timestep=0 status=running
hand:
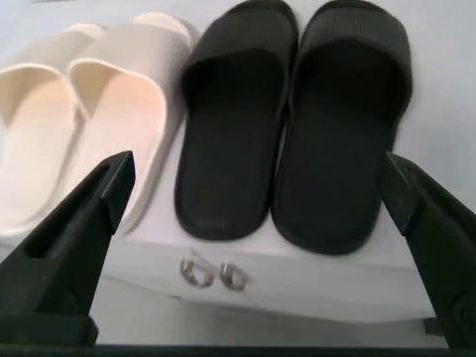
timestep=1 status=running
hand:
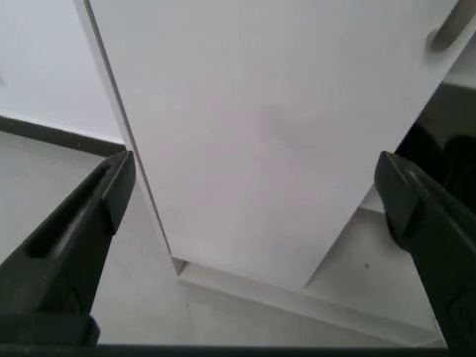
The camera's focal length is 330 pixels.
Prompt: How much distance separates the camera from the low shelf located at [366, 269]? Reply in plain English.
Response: Estimated at 648mm.

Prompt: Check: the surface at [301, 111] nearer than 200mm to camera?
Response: No

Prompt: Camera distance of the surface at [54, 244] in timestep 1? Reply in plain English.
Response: Maybe 81mm.

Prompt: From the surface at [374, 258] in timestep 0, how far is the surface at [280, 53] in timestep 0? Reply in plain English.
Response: Just about 188mm.

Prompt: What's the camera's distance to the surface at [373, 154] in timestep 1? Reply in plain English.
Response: Around 304mm.

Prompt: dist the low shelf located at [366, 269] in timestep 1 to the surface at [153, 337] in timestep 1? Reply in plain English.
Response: Somewhere around 476mm.

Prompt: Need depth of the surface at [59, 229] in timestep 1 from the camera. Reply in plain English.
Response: Roughly 84mm.

